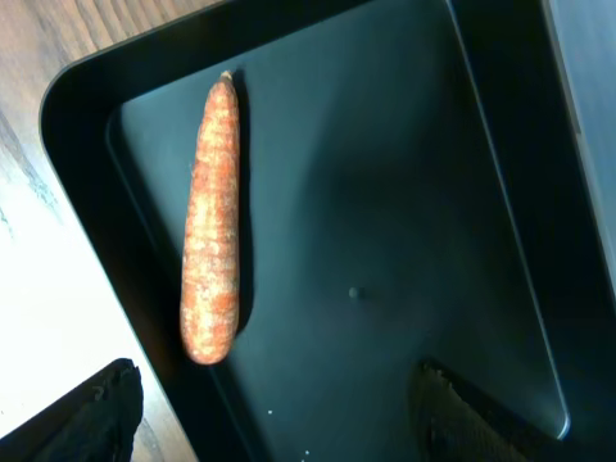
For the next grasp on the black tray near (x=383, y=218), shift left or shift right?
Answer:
Right
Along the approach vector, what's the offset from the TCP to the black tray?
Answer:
11.4 cm
